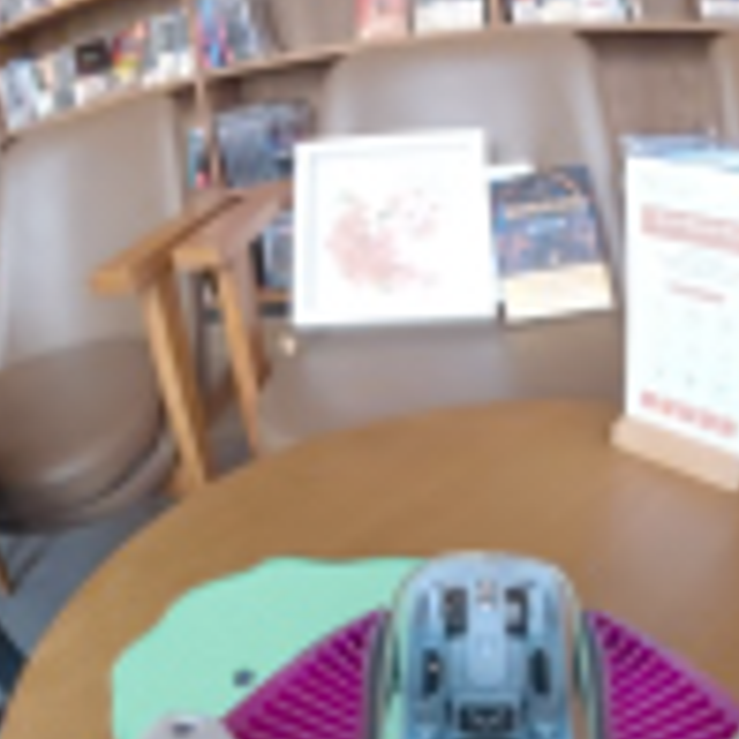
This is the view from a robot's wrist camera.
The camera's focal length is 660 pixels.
### If I'm looking through this camera, how far away is the spot at [282, 252]? Report lengths in cm. Digits only.
191.0

### Roughly how far is the spot at [49, 162] from the spot at [441, 365] in the actual scene? Report lengths in cm. Digits only.
88.2

### Which is nearer to the camera, would you say: the spot at [101, 275] or the spot at [49, 162]?
spot at [101, 275]

